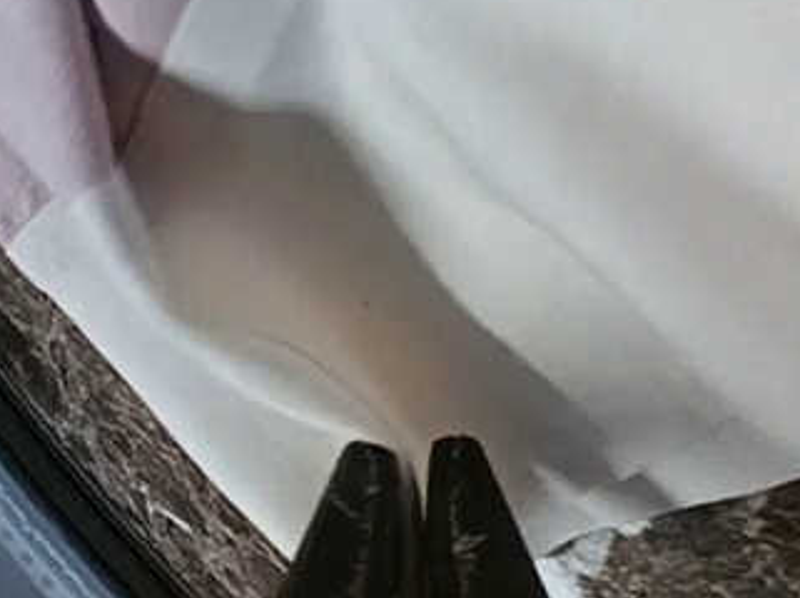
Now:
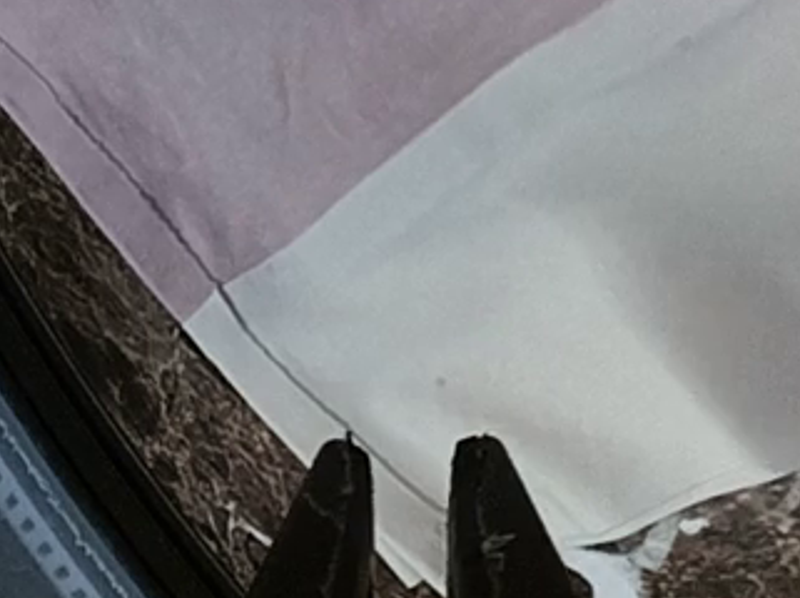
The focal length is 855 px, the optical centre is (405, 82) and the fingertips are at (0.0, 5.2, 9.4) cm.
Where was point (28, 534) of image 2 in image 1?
out of view
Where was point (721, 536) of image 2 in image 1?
[669, 540]
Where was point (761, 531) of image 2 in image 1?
[721, 535]
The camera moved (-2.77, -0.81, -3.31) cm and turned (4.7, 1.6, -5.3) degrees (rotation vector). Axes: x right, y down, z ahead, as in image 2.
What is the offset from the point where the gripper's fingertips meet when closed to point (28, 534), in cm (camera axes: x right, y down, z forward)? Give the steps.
Match in image 1: out of view, so can't triangulate
Depth by eye ≈ 27.0 cm
Right of the camera ≈ -14.2 cm
Down from the camera ≈ 17.1 cm
From the fingertips = (right, down, depth) - fingertips = (-14.2, 17.1, 27.0) - (0.0, 5.2, 9.4) = (-14.2, 11.9, 17.6) cm
Between the fingers? no
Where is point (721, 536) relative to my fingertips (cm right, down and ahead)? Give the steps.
Match in image 1: (669, 540)
Lens distortion: too large to triangulate
Depth by eye ≈ 12.1 cm
Right of the camera ≈ 5.2 cm
Down from the camera ≈ 7.5 cm
From the fingertips = (right, down, depth) - fingertips = (5.2, 7.5, 12.1) - (0.0, 5.2, 9.4) = (5.2, 2.3, 2.7) cm
Between the fingers? no
